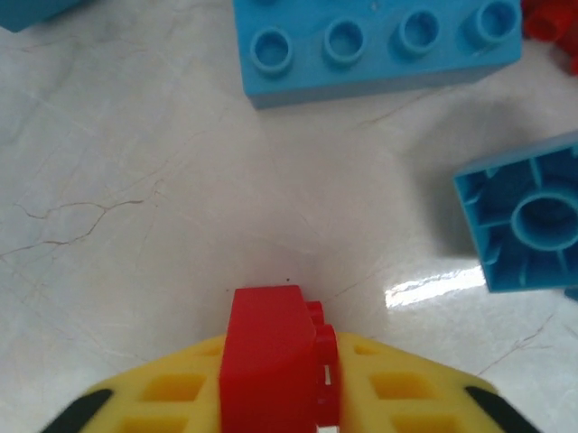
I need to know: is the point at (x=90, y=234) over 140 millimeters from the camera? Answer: Nope.
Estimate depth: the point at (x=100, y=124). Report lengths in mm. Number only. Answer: 102
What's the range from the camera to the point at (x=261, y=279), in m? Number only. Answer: 0.106
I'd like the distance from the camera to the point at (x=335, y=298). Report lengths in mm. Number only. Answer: 106
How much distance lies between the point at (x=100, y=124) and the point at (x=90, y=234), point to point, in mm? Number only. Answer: 33
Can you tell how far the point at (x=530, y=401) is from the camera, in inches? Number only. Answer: 4.3
